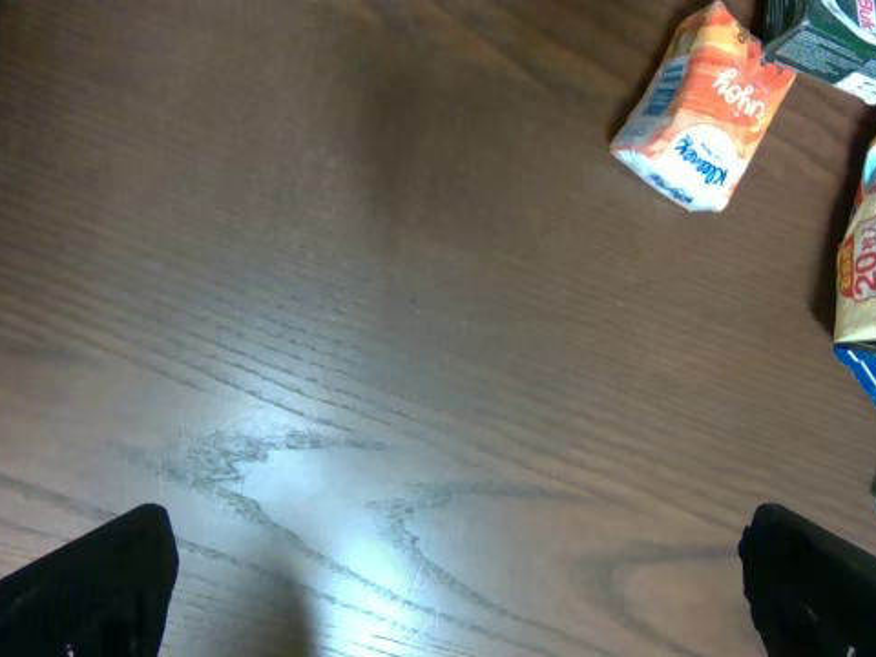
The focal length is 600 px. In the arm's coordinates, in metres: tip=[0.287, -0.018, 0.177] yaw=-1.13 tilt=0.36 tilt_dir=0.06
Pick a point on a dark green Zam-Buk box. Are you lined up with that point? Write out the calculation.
Dark green Zam-Buk box: at (840, 39)
Where the gripper would land: (395, 354)
Error right in the picture ≈ 0.176 m
Error up in the picture ≈ 0.135 m
Picture right, in the arm's axes = (cos(yaw), sin(yaw)) = (cos(-1.13), sin(-1.13)) = (0.427, -0.904)
Picture up, in the arm's axes = (-sin(yaw), cos(yaw)) = (0.904, 0.427)
Move = error right * picture right + error up * picture up = 0.176 * (0.427, -0.904) + 0.135 * (0.904, 0.427) = (0.197, -0.101) m
Goal = tip + move = (0.287, -0.018) + (0.197, -0.101) = (0.484, -0.119) m
Distance to move = sqrt(0.197^2 + (-0.101)^2) = 0.221 m
Lined up (within 0.02 m)? 0.221 >= 0.02, so no
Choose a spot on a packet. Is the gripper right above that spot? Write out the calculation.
Packet: at (690, 135)
Where the gripper would land: (395, 354)
Error right in the picture ≈ 0.120 m
Error up in the picture ≈ 0.097 m
Picture right, in the arm's axes = (cos(yaw), sin(yaw)) = (cos(-1.13), sin(-1.13)) = (0.427, -0.904)
Picture up, in the arm's axes = (-sin(yaw), cos(yaw)) = (0.904, 0.427)
Move = error right * picture right + error up * picture up = 0.120 * (0.427, -0.904) + 0.097 * (0.904, 0.427) = (0.139, -0.067) m
Goal = tip + move = (0.287, -0.018) + (0.139, -0.067) = (0.426, -0.085) m
Distance to move = sqrt(0.139^2 + (-0.067)^2) = 0.154 m
Lined up (within 0.02 m)? 0.154 >= 0.02, so no
